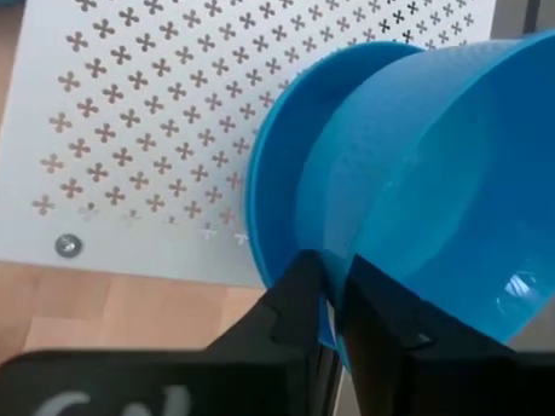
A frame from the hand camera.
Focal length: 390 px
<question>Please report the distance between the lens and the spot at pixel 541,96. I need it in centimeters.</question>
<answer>About 12.4 centimeters</answer>
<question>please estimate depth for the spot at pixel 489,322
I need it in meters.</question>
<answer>About 0.149 meters</answer>
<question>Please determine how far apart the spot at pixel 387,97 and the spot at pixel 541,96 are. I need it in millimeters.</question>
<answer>About 61 millimeters</answer>
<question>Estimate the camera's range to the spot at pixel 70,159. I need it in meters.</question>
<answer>About 0.154 meters</answer>
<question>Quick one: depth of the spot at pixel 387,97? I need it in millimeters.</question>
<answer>About 103 millimeters</answer>
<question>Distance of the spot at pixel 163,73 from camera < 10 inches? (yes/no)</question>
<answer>Yes</answer>
